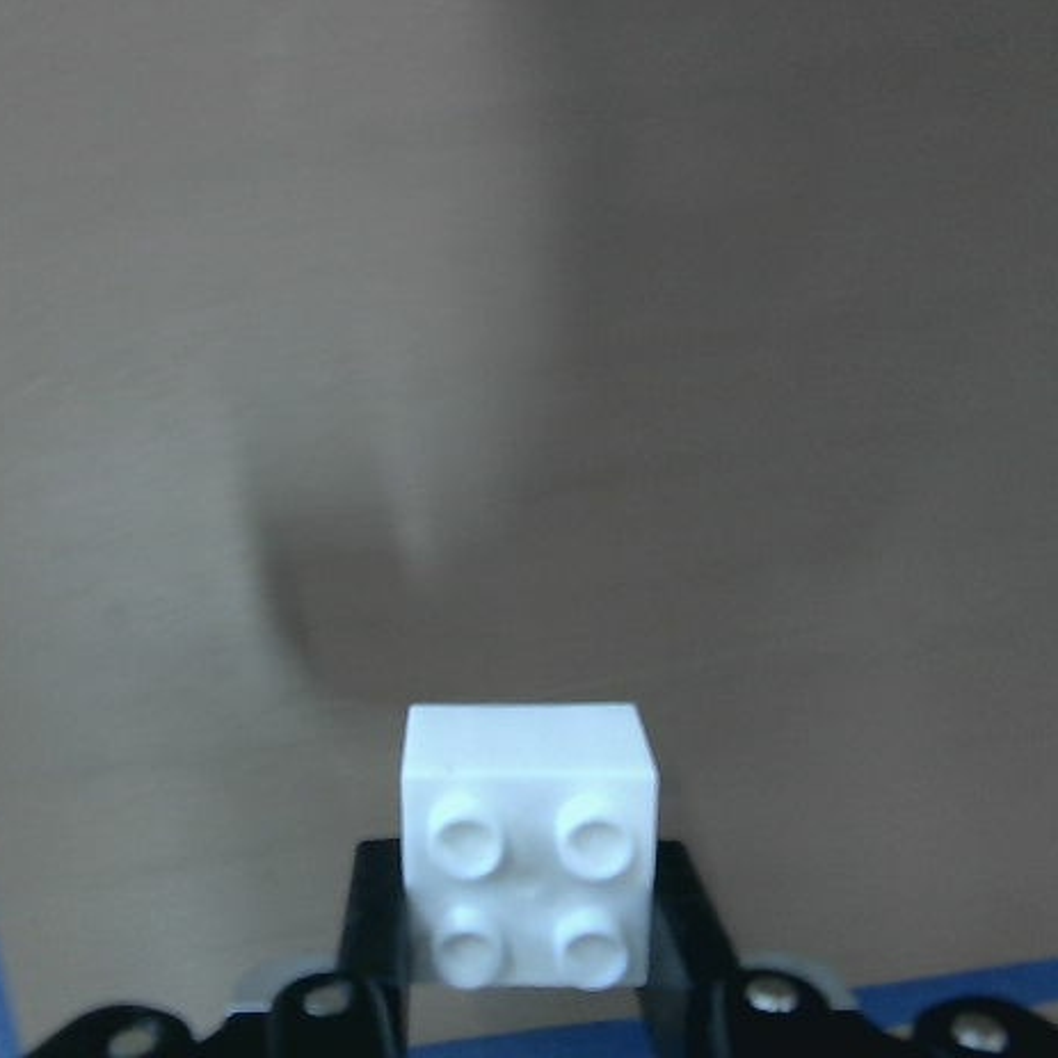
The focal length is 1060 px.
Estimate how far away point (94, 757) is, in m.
0.193
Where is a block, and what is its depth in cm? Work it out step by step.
Location: (526, 796)
Opposite edges: (528, 707), (528, 986)
Apparent span = 986 - 707 = 279 px
Physical span ≈ 3.7 cm
Depth = focal length × physical span / apparent span = 1060 × 3.7 / 279 = 14.1 cm
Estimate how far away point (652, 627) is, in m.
0.186
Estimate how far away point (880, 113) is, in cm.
16.7
